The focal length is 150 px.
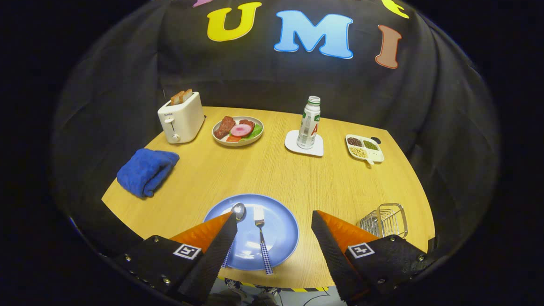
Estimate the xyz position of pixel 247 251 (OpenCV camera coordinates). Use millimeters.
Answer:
(-51, 222, 241)

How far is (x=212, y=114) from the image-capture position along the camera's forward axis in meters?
0.789

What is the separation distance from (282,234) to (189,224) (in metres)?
0.217

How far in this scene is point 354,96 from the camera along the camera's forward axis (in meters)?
0.601

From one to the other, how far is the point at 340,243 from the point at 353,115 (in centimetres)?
74.8

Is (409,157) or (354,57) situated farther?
(409,157)

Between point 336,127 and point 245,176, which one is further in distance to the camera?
point 336,127

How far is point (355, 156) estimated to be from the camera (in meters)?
0.478

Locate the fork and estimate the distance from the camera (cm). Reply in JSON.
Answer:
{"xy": [262, 241], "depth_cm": 26.2}

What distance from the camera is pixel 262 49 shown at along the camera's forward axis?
1.816 ft

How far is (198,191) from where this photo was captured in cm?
37.2

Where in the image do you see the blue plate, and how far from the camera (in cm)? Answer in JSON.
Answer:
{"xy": [285, 232], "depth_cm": 27.8}

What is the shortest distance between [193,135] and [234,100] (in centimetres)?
35.2

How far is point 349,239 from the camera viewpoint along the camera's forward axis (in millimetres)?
82

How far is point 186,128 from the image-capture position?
20.25 inches

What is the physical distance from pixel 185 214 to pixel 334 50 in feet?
2.785

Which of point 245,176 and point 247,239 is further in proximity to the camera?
point 245,176

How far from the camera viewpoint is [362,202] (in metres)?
0.338

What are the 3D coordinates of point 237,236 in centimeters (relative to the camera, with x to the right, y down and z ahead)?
(-7.4, 19.9, 26.9)
